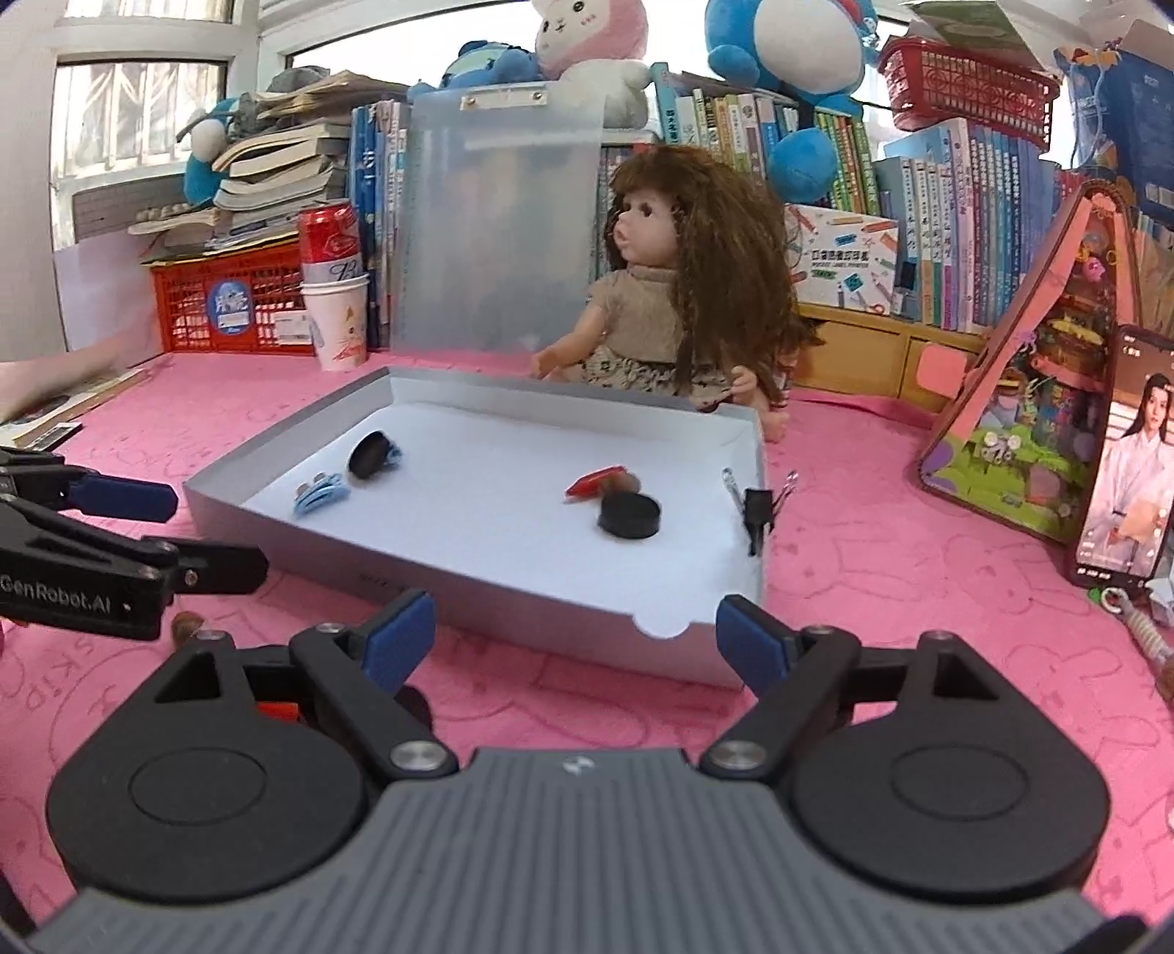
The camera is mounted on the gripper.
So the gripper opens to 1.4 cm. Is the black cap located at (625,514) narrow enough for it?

no

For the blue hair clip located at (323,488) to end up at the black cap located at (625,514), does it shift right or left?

right

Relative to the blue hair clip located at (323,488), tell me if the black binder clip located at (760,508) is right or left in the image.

right

